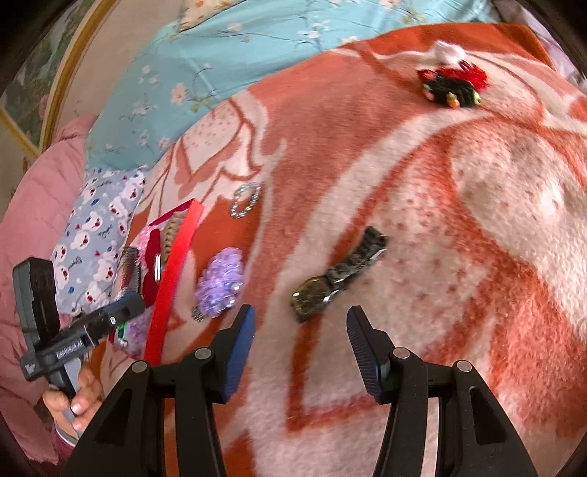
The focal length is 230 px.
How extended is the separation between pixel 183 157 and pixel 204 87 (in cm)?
20.1

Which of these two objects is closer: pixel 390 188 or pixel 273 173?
pixel 390 188

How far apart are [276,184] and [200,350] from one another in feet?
0.858

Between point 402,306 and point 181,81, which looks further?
point 181,81

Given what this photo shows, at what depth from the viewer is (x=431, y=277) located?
0.118m

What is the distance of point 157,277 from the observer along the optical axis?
299 millimetres

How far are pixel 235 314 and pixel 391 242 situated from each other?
0.528ft

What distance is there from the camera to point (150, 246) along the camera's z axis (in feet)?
1.003

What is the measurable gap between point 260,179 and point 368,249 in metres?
0.250

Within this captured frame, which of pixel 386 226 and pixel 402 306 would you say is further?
pixel 386 226

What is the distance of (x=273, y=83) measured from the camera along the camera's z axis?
38.3cm

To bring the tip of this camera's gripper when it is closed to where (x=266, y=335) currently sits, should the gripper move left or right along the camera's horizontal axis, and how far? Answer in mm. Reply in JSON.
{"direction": "left", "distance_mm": 26}

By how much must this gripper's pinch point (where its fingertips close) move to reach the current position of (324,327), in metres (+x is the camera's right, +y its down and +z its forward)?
(0.017, 0.014, 0.016)

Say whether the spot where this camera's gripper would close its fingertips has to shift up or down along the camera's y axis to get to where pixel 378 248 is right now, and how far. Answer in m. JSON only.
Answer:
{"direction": "up", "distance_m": 0.039}

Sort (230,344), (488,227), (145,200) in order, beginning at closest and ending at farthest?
(230,344) → (488,227) → (145,200)

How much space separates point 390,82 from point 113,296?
0.789 meters

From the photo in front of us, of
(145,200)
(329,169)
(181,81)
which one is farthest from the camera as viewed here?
(145,200)

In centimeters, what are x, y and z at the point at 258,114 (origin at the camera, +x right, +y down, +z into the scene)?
(-8.6, -29.3, 41.5)

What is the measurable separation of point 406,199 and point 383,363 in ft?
0.440

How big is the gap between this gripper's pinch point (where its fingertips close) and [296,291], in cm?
4.2

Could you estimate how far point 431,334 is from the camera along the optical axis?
3.95 inches

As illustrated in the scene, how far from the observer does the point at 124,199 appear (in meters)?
0.568

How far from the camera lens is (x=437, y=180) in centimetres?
15.2

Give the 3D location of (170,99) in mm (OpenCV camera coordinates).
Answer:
(-341, -409, 431)

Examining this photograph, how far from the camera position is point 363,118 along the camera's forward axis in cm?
24.1

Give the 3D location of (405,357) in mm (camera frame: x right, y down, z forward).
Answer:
(40, 39, 71)

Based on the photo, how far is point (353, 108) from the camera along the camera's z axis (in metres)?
0.261
